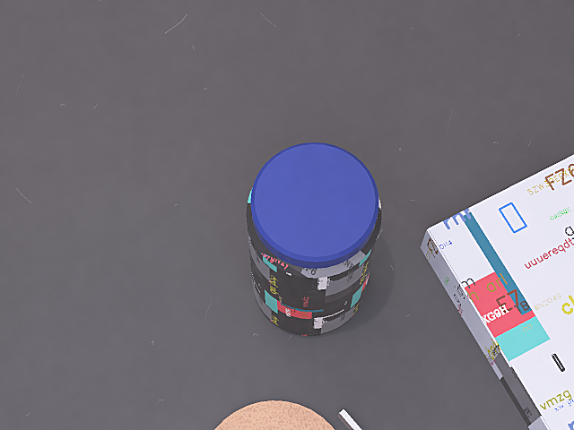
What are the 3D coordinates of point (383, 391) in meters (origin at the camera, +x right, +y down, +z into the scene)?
(0.059, 0.108, 0.685)

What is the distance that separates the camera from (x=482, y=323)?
667 millimetres

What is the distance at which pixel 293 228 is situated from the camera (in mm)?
566

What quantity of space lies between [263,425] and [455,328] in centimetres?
13.4

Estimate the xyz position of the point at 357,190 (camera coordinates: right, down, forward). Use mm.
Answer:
(36, -13, 573)

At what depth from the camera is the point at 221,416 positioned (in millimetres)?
680

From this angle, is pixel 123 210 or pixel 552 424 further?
pixel 123 210

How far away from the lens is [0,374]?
0.688 metres

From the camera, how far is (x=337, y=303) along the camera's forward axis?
0.633 m

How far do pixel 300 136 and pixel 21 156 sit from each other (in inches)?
7.26

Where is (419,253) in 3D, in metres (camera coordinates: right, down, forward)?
(0.084, 0.025, 0.716)

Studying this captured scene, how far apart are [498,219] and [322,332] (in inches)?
5.05

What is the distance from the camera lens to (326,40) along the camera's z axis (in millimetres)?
770

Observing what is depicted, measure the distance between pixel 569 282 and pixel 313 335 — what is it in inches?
6.22

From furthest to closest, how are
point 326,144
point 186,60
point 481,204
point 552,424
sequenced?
point 186,60 > point 481,204 > point 552,424 > point 326,144

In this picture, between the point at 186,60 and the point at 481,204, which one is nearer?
the point at 481,204

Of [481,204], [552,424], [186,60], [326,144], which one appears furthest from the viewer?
[186,60]

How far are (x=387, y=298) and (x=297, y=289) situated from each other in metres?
0.120

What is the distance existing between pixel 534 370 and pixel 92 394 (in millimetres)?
265

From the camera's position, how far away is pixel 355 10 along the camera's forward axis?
77.8 centimetres

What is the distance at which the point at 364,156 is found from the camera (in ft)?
2.427

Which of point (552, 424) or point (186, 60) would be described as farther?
point (186, 60)

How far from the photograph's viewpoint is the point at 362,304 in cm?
70.5
